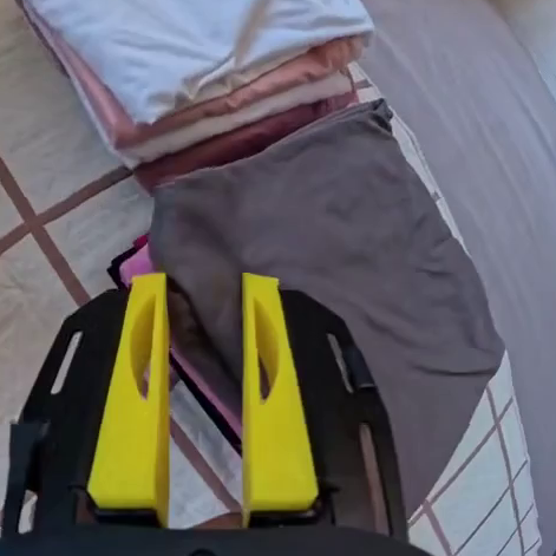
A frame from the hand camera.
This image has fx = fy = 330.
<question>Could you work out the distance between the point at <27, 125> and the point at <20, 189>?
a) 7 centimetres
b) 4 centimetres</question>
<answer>a)</answer>
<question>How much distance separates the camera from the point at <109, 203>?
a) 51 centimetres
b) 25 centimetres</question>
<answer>b)</answer>
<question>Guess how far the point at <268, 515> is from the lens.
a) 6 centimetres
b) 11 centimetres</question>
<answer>a)</answer>
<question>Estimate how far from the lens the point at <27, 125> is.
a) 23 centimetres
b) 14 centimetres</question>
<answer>a)</answer>
